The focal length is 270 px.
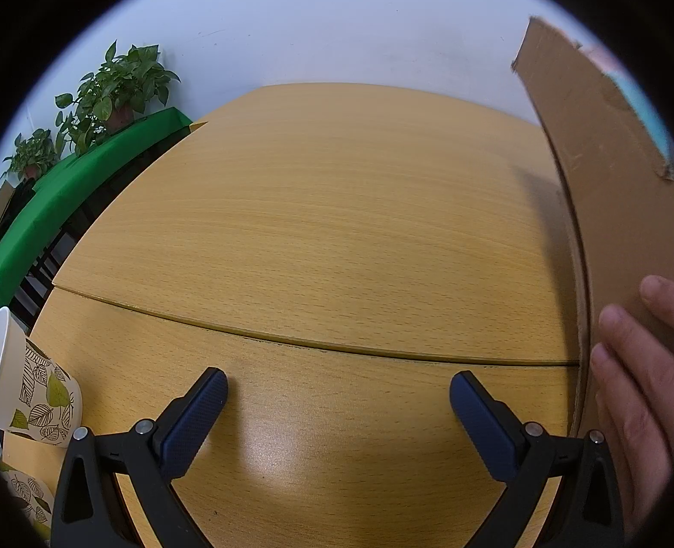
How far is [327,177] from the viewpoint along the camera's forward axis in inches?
8.56

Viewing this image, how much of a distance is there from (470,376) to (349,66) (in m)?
0.798

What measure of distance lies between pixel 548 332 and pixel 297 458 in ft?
0.498

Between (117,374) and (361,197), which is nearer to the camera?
(117,374)

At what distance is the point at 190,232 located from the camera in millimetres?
172

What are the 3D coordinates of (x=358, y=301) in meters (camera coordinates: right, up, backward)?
(0.011, -0.014, -0.133)

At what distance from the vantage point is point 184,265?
5.97 inches

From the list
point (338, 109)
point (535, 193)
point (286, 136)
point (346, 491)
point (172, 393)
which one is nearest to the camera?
point (346, 491)

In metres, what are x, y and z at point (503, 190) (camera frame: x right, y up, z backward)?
(0.168, 0.088, -0.219)

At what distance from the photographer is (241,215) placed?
18.3 cm

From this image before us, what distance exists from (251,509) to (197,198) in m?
0.228

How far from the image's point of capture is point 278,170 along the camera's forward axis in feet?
0.749

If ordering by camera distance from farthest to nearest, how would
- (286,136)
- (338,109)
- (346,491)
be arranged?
(338,109) > (286,136) > (346,491)

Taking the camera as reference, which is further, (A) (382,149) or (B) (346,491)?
(A) (382,149)

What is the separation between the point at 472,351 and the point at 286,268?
109 millimetres

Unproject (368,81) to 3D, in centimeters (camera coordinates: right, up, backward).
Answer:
(9.0, 55.7, -60.4)

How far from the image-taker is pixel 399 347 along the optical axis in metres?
0.116

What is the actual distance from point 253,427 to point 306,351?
4.2cm

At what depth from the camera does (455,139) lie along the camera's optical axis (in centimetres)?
30.5

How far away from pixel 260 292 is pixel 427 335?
0.088 meters

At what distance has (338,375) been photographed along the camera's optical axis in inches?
4.20

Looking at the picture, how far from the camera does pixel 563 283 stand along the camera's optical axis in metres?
0.142

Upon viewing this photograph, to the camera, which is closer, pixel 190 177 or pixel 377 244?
pixel 377 244
